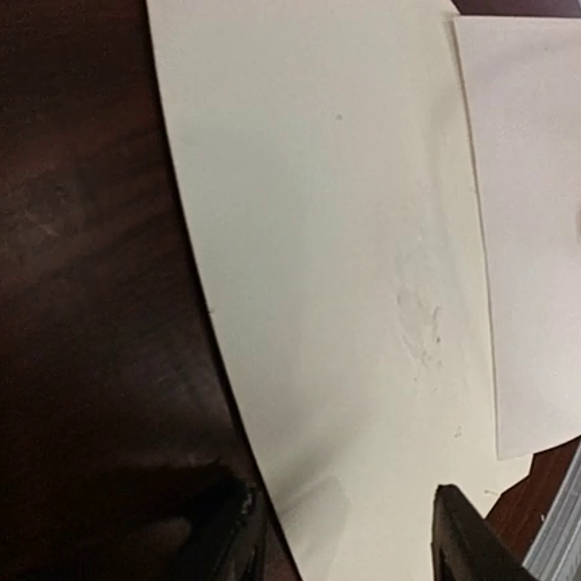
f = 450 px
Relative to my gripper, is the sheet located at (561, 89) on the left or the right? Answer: That's right.
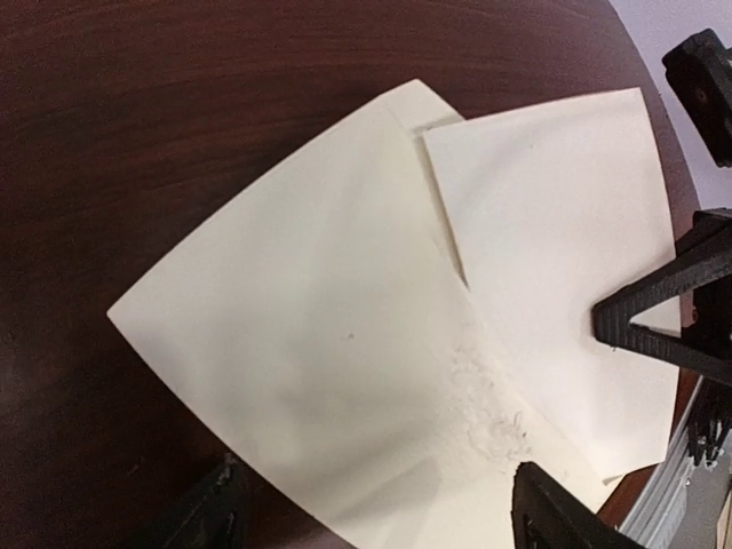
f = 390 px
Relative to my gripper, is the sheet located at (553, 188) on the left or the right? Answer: That's right.
